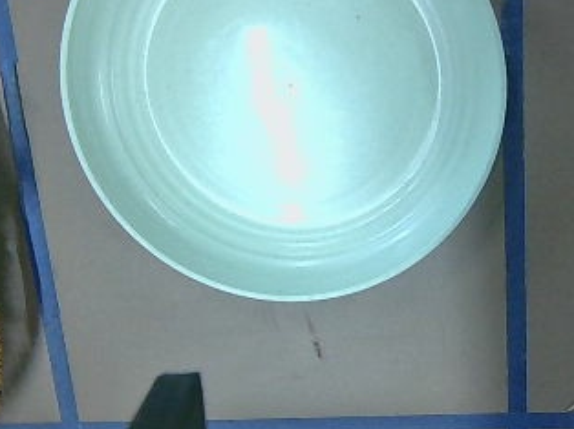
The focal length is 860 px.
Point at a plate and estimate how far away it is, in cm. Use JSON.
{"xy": [284, 62], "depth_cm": 38.7}
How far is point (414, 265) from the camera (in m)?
0.420
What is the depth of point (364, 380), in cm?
43.9
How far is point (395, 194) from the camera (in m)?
0.398
